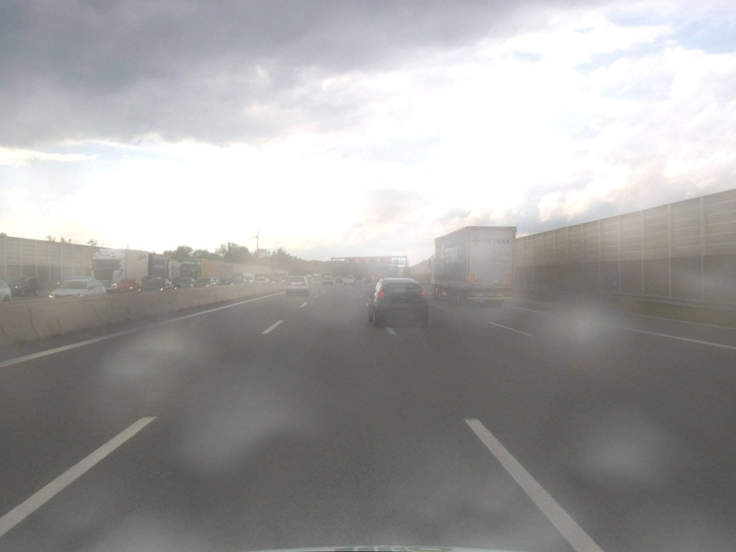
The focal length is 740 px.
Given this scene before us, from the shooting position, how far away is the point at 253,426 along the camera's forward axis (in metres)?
7.60

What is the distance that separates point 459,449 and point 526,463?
2.21 ft

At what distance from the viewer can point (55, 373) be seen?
11.6 m

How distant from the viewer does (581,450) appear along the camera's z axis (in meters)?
6.63

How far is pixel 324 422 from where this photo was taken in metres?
7.80

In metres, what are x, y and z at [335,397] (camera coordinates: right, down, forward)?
(-0.41, 1.46, 9.39)

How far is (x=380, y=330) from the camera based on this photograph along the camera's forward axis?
21.2 m

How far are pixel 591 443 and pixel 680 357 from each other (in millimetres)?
8811

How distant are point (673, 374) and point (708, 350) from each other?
16.4ft

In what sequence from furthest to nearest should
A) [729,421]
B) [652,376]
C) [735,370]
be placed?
[735,370]
[652,376]
[729,421]

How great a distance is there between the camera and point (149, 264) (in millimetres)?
78544

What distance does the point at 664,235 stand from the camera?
45151 millimetres

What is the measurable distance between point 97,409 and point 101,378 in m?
2.68

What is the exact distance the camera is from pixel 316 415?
8.20 metres

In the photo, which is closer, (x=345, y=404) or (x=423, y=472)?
(x=423, y=472)

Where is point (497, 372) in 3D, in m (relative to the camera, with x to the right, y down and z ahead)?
(2.08, 1.48, 12.00)

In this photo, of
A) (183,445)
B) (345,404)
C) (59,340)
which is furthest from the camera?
(59,340)

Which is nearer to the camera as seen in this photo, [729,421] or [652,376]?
[729,421]

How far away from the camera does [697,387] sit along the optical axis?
10550mm

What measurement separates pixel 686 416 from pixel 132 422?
19.4 ft

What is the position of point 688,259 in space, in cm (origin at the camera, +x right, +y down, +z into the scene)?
(1778, -89, 4157)

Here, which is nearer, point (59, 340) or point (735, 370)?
point (735, 370)

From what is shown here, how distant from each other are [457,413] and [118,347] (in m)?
9.77
